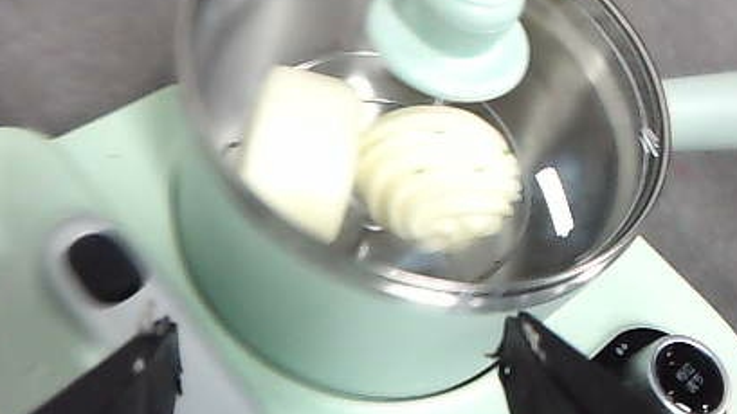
### Were the swirled ridged bun at 438,175 and the smooth oblong bun at 298,148 swapped, would the camera then see the smooth oblong bun at 298,148 to the left or right of the swirled ridged bun at 438,175?
[a] left
[b] right
[b] right

### If the smooth oblong bun at 298,148 had been mistakenly moved to exactly where the swirled ridged bun at 438,175 is, which way would it need to go back in the image, right or left?
[a] right
[b] left
[b] left

